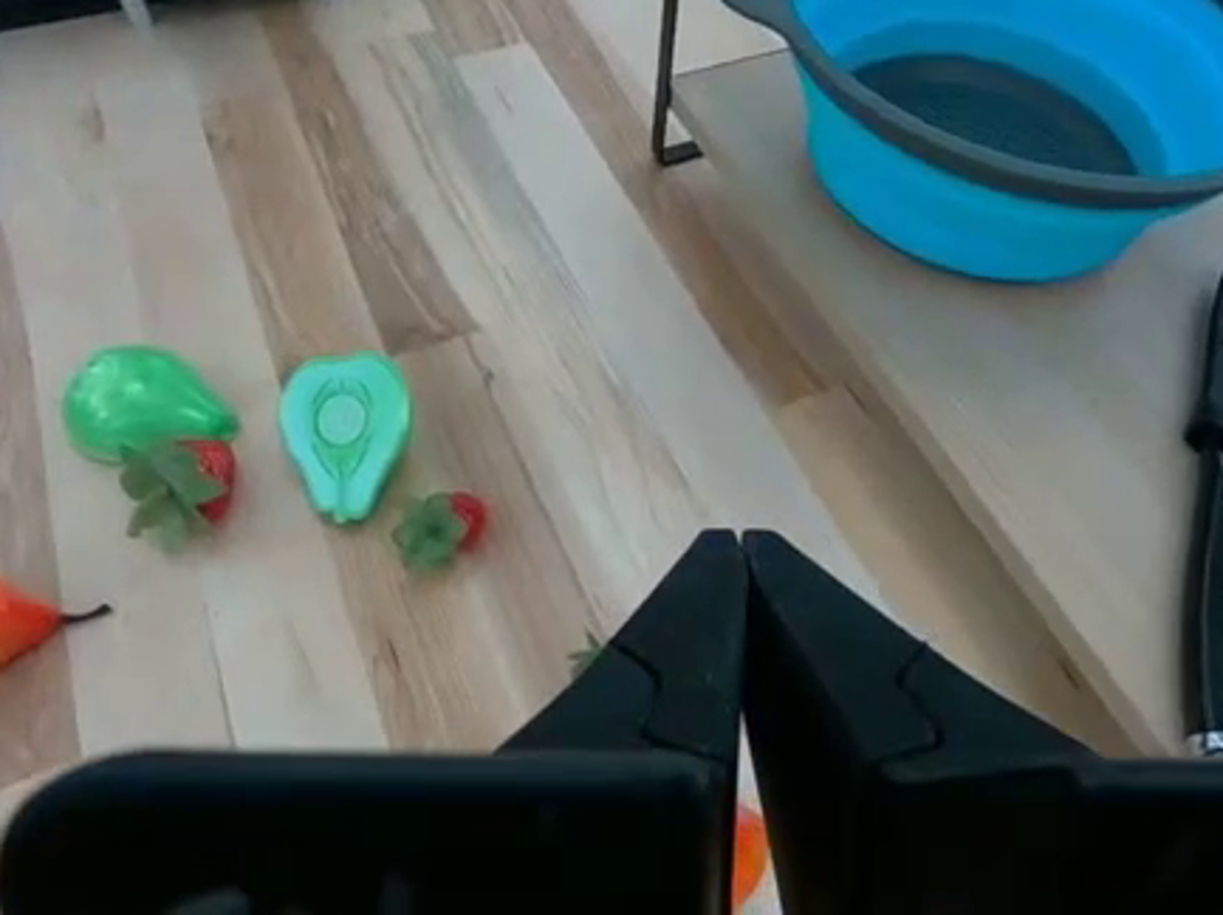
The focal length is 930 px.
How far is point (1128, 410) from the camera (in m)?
0.331
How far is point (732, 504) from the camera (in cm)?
35.3
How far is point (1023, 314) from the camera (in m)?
0.352
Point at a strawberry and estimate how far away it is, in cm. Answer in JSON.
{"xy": [179, 475], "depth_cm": 31.3}
